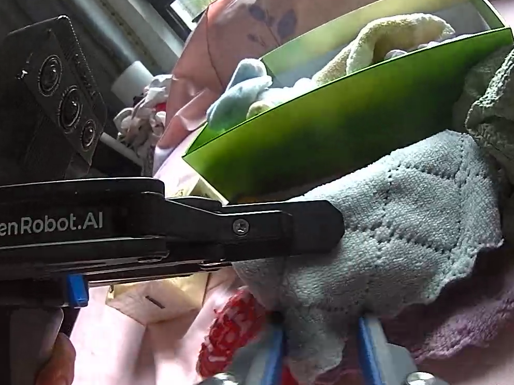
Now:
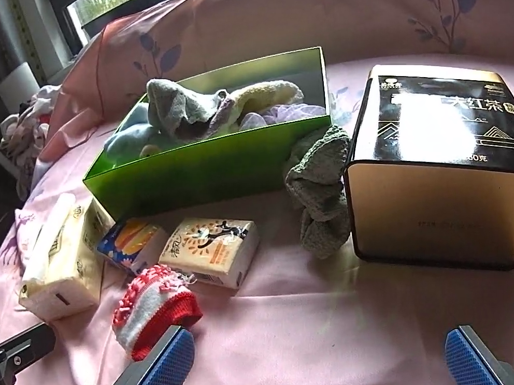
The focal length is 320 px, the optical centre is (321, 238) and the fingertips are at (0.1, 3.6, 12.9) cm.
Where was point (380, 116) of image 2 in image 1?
out of view
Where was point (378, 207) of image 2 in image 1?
out of view
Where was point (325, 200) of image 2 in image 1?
out of view
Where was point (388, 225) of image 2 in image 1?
out of view
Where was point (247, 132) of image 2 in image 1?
[395, 61]
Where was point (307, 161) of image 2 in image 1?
[501, 86]
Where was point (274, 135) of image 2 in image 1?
[435, 61]
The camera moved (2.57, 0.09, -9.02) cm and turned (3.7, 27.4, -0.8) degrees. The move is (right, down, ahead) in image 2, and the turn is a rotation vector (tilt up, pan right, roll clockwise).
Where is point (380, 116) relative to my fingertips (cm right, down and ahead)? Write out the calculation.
In image 1: out of view, so can't triangulate
Estimated depth: about 19.2 cm
Right of the camera: about 3.8 cm
Down from the camera: about -7.8 cm
From the fingertips = (right, down, depth) - fingertips = (3.8, -7.8, 19.2) - (0.1, 3.6, 12.9) = (3.7, -11.4, 6.3) cm
Between the fingers? no
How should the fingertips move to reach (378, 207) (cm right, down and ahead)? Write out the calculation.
In image 1: out of view, so can't triangulate
Estimated depth: about 19.1 cm
Right of the camera = (x - centre x) * depth / focal length = (378 - 321) * 19.1 / 320 = 3.4 cm
Down from the camera = (y - centre y) * depth / focal length = (207 - 238) * 19.1 / 320 = -1.9 cm
From the fingertips = (right, down, depth) - fingertips = (3.4, -1.9, 19.1) - (0.1, 3.6, 12.9) = (3.3, -5.5, 6.2) cm
Between the fingers? no
